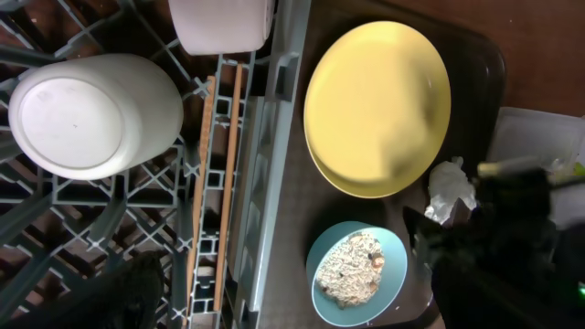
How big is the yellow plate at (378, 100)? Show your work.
Actual size ~ 18.5 cm
Edge pixels: (377, 22), (377, 196)
Size in pixels = 196 - 22 = 174 px
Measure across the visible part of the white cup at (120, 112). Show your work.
Actual size ~ 9.8 cm
Edge pixels: (11, 131), (181, 103)
Size in pixels = sqrt((181 - 11)**2 + (131 - 103)**2) = 172 px
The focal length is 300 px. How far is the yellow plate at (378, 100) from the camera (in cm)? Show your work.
Distance = focal length * actual size / size in pixels = 300 * 18.5 / 174 = 31.9 cm
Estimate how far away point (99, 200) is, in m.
0.245
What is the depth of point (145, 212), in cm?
26.5
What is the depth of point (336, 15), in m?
0.290
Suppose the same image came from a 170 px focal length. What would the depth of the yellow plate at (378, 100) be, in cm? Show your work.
Distance = focal length * actual size / size in pixels = 170 * 18.5 / 174 = 18.1 cm
